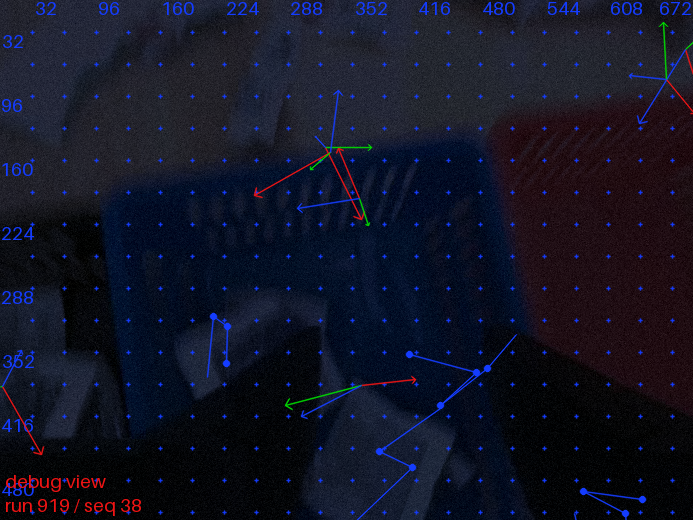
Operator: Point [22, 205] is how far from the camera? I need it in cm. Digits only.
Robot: 18.1
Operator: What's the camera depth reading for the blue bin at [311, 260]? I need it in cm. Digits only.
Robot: 18.5
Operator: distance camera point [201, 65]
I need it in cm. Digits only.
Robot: 19.5
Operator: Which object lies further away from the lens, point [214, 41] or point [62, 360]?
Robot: point [214, 41]
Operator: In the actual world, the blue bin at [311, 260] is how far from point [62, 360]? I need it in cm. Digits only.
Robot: 9.1
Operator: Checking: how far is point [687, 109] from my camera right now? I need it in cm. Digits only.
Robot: 15.5
